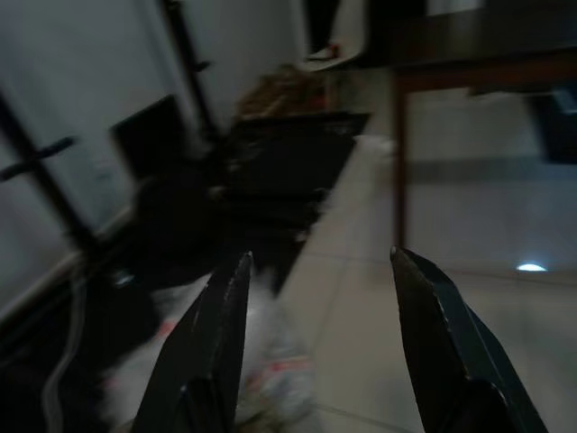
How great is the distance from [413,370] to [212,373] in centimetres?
5.0

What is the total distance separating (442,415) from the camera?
0.244 feet

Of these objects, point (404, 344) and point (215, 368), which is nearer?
point (215, 368)

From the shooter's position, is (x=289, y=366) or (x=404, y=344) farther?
(x=289, y=366)

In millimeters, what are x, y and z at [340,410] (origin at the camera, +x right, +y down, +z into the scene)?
(112, 443, 839)

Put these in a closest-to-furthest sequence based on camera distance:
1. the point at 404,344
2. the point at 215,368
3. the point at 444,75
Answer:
the point at 215,368 < the point at 404,344 < the point at 444,75

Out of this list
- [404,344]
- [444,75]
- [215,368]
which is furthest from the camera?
[444,75]

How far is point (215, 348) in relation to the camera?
0.236 ft

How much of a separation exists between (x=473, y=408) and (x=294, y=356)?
35.43 inches

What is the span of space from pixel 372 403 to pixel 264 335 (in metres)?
0.29

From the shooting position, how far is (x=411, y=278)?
9.4cm

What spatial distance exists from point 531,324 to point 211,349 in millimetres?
1054

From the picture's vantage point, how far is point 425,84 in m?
0.86

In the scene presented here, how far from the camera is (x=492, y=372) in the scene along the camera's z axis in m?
0.07

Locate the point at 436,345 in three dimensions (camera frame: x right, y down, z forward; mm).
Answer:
(31, 27, 78)

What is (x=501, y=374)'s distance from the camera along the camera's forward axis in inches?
2.63

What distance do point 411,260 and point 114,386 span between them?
94.1cm

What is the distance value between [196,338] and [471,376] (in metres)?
0.05

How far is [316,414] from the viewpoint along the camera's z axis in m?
0.84

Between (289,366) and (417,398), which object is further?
(289,366)

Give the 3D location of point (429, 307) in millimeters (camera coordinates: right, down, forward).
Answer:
(31, 20, 83)

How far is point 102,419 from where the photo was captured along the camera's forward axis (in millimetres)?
852

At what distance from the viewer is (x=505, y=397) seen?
0.208 ft
